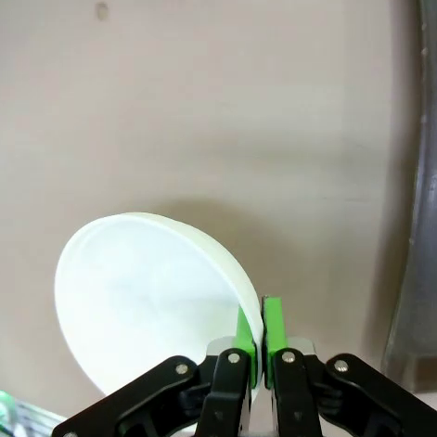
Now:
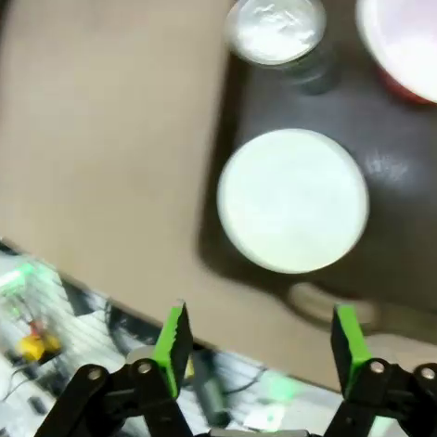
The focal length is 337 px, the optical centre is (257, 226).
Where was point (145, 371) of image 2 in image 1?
on the gripper
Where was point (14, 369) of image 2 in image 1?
out of view
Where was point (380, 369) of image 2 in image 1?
on the gripper
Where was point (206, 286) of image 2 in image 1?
hidden
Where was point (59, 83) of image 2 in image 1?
[27, 129]
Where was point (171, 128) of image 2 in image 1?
[295, 190]
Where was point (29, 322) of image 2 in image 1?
out of view
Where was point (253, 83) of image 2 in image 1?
[428, 108]
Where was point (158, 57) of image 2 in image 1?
[246, 65]
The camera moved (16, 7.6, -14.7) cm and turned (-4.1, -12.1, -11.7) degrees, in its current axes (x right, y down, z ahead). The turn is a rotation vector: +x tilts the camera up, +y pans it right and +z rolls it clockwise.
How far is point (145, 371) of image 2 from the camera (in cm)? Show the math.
In image 1: it moves with the camera, so can't triangulate
Estimated depth ~ 9.9 cm
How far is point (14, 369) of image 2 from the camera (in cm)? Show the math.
In image 1: out of view, so can't triangulate
Estimated depth ~ 75.0 cm
